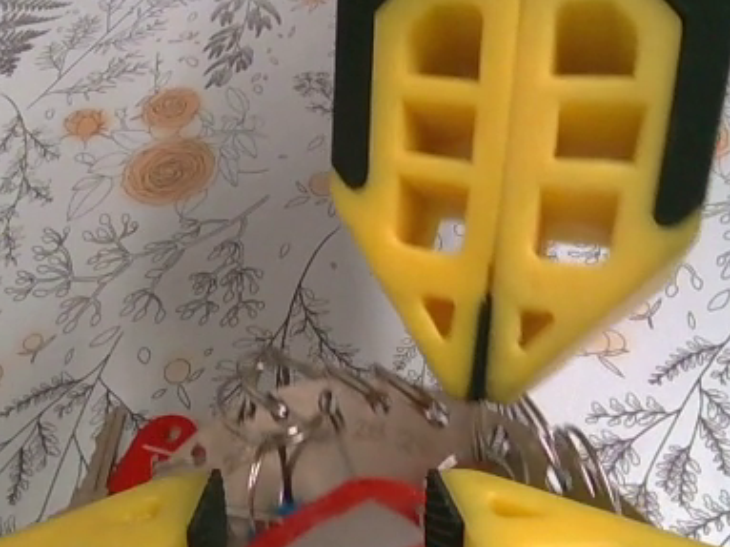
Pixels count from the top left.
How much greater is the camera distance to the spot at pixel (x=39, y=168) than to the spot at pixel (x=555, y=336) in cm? 20.1 cm
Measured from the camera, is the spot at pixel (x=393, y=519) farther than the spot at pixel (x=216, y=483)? yes
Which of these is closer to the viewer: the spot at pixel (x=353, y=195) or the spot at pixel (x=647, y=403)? the spot at pixel (x=353, y=195)
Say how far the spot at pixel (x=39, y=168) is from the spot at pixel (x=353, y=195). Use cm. 24.1 cm
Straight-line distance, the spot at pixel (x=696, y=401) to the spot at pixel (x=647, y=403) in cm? 1.4 cm
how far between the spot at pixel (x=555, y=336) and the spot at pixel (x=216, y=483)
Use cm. 4.9 cm
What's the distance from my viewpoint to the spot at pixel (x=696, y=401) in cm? 22.4 cm
